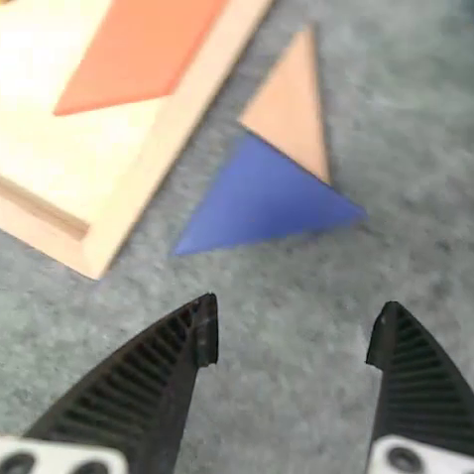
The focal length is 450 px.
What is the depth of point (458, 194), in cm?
15.6
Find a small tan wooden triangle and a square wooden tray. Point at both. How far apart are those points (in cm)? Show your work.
Small tan wooden triangle: at (292, 105), depth ≈ 13.6 cm
Square wooden tray: at (2, 213), depth ≈ 13.7 cm
Gap in the image plane ≈ 9.4 cm
Depth gap = 13.7 - 13.6 = 0.1 cm
Distance = √(gap in the image plane² + depth gap²) = √(9.4² + 0.1²) = 9.4 cm
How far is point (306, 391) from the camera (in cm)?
17.2
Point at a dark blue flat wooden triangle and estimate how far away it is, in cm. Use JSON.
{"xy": [259, 198], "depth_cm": 14.3}
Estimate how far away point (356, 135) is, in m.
0.148
